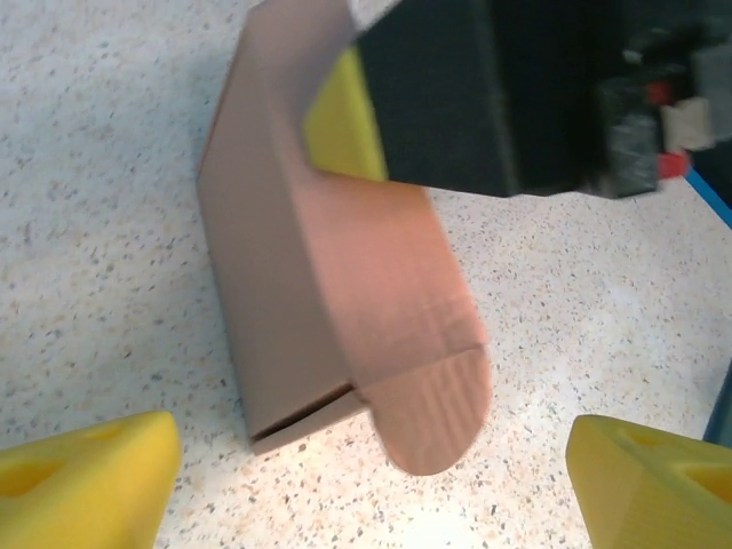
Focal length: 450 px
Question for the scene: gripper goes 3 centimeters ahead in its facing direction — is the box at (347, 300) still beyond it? Yes.
